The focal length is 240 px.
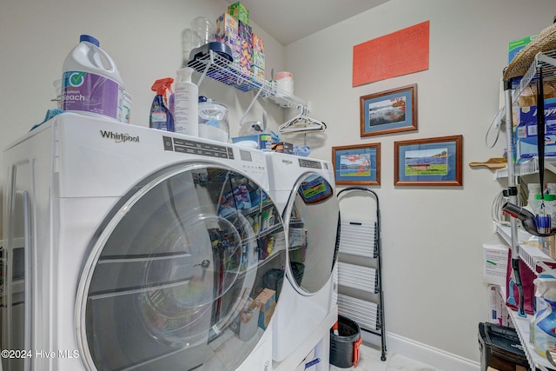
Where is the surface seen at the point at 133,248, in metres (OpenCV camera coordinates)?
(-0.35, 0.15, 0.59)

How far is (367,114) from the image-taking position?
76.4 inches

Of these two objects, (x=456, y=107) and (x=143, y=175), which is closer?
(x=143, y=175)

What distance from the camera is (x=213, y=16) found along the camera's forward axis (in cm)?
173

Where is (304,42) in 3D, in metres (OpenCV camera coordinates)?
(0.25, -1.35, 2.30)

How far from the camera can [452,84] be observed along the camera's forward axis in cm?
162

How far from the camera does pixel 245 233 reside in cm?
88

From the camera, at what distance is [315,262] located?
51.5 inches

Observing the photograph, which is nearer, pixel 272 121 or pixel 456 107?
pixel 456 107

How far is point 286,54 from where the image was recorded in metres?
2.43

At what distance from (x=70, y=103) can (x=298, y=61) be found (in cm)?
212

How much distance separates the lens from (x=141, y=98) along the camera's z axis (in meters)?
1.34

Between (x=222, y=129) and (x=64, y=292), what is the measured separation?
0.86 metres

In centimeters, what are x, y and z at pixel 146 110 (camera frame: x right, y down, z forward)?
(-73, -41, 136)

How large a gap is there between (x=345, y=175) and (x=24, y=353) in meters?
1.95

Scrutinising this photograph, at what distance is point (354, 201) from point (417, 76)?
1021 millimetres

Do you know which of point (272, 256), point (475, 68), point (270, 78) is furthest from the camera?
point (270, 78)

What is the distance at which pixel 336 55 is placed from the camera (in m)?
2.11

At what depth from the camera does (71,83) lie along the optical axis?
0.61 m

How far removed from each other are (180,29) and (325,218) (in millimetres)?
1459

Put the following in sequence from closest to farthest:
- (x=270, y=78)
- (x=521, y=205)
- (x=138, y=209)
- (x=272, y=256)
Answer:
(x=138, y=209) → (x=272, y=256) → (x=521, y=205) → (x=270, y=78)

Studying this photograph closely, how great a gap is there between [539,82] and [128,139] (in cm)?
129

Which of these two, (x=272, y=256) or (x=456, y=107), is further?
(x=456, y=107)
